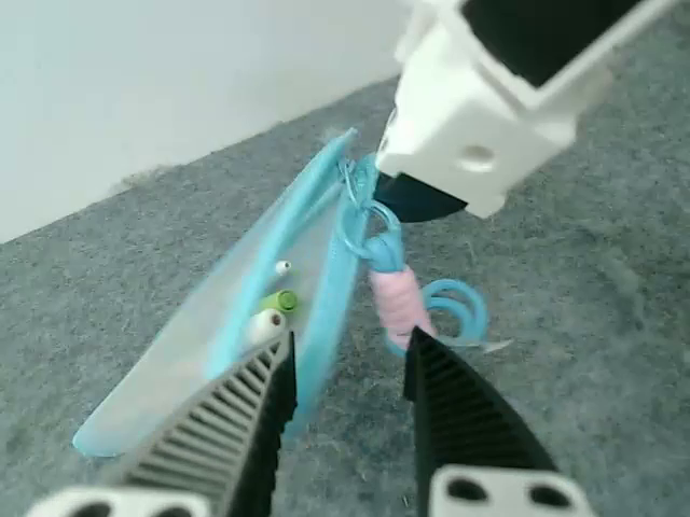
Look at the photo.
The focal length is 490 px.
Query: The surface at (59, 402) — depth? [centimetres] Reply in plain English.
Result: Estimated at 26.1 cm.
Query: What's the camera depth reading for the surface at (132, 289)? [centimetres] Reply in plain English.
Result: 29.9 cm or so.
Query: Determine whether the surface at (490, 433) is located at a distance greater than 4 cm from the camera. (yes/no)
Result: Yes.
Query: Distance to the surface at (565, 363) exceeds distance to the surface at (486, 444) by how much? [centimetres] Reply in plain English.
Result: by 16.1 cm
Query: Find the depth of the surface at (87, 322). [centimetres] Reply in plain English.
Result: I'd estimate 29.0 cm.
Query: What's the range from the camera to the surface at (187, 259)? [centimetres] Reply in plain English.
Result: Around 31.0 cm.
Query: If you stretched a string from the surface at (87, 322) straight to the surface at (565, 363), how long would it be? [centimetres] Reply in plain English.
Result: roughly 26.5 cm
